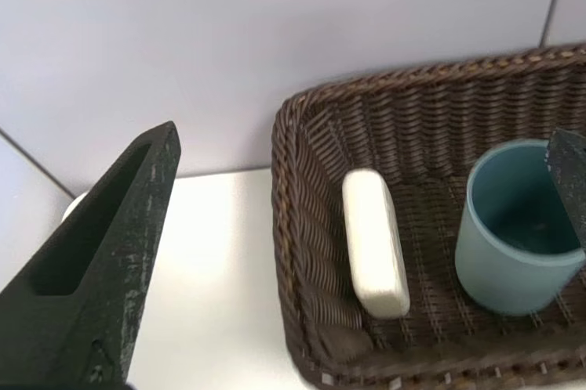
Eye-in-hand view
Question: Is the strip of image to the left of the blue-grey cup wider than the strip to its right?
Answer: yes

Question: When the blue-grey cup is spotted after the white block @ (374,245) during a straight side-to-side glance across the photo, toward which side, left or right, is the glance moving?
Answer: right

